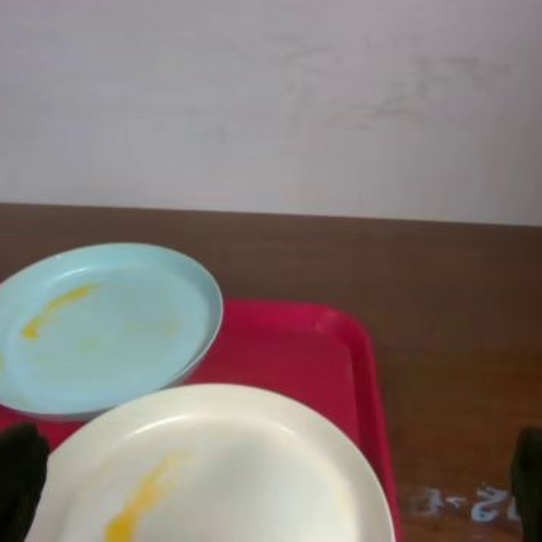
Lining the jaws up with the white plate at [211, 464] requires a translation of 4 centimetres to the left and 15 centimetres down.
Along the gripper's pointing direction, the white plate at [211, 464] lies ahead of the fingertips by 14 centimetres.
